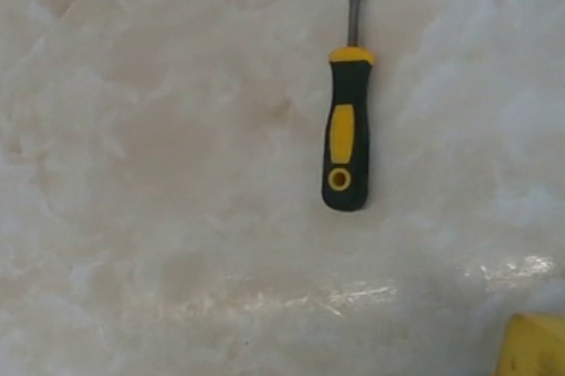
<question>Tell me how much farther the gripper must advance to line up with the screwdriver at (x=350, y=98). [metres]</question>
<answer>0.14 metres</answer>
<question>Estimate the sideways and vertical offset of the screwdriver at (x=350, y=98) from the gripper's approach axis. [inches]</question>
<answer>2 inches to the right, 1 inch down</answer>
